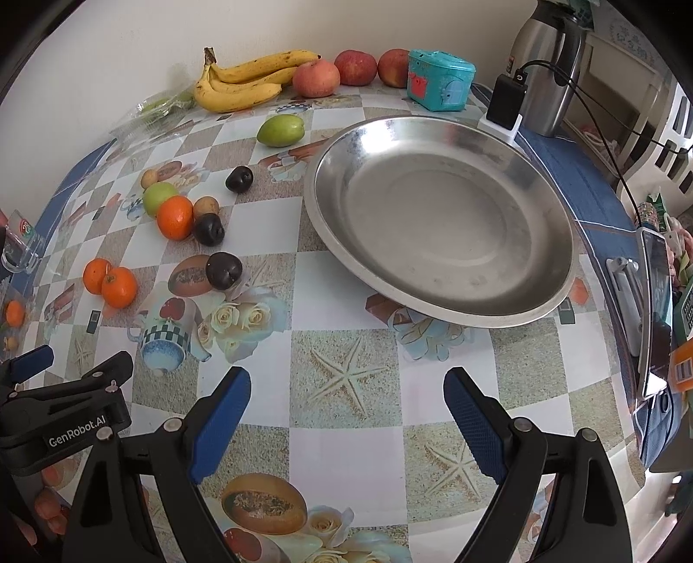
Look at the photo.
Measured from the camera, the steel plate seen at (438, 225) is 201 millimetres away.
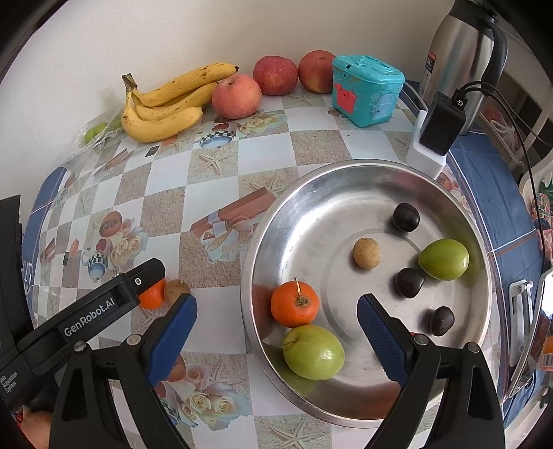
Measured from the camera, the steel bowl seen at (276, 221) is 171 millimetres away.
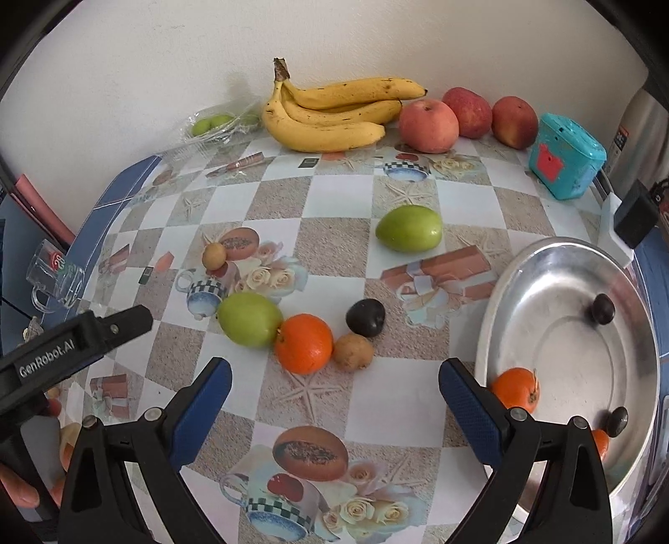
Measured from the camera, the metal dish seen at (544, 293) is 162 millimetres away.
